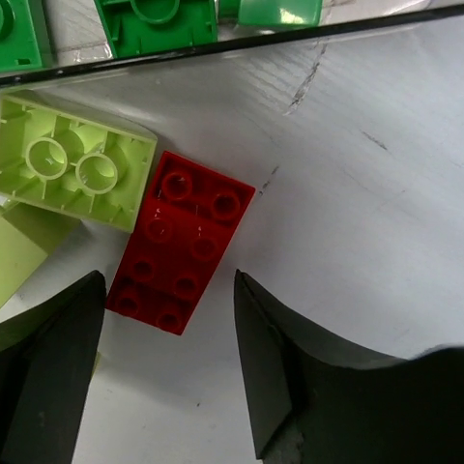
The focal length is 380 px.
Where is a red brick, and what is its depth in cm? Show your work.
Location: (185, 242)
Edges: (136, 229), (219, 263)
Size in the image = sqrt((219 - 136)^2 + (263 - 229)^2) = 90 px
True size: about 3.1 cm
Distance from the camera = focal length * true size / size in the image = 380 * 3.1 / 90 = 13.1 cm
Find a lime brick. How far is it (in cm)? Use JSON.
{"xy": [69, 160], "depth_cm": 11.7}
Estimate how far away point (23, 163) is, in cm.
12.3
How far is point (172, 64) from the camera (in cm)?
12.3
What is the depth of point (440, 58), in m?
0.12
